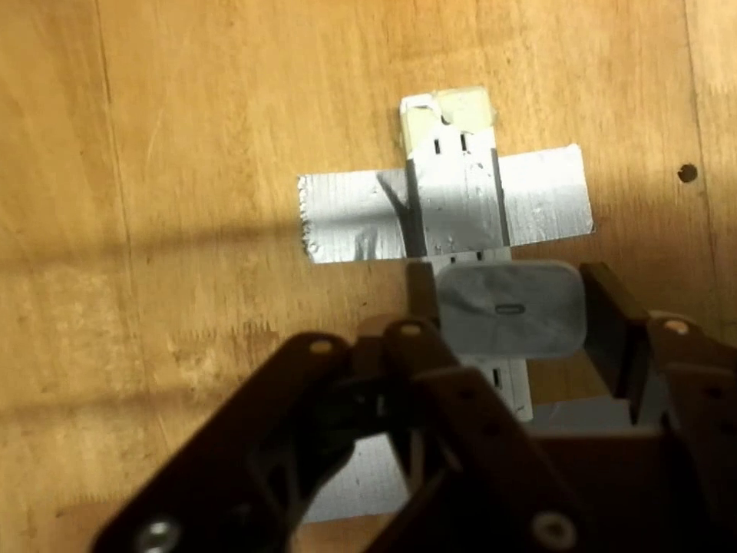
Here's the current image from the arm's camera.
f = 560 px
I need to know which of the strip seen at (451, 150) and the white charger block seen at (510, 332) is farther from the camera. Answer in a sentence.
The strip is further away.
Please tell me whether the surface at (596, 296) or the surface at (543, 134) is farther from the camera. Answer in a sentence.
The surface at (543, 134) is further.
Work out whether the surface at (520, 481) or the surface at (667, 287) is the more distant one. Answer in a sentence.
The surface at (667, 287) is further away.
